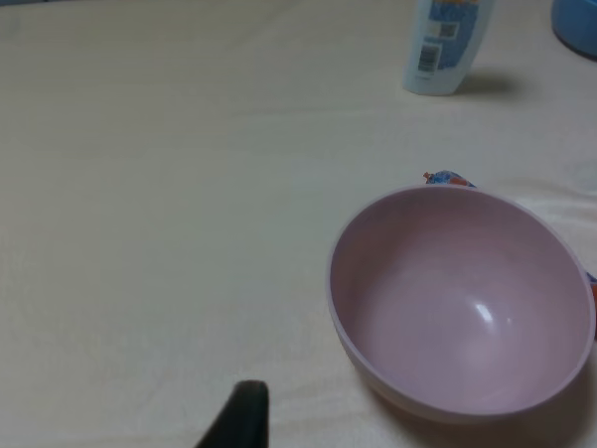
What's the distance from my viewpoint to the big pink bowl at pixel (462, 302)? Maybe 39.7 centimetres.
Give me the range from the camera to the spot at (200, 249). 44.2 centimetres, roughly.
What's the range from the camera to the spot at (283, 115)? It's about 52.7 centimetres away.
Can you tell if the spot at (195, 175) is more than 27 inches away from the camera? no
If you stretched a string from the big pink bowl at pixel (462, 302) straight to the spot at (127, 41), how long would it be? roughly 40.3 centimetres
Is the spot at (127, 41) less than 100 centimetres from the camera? yes
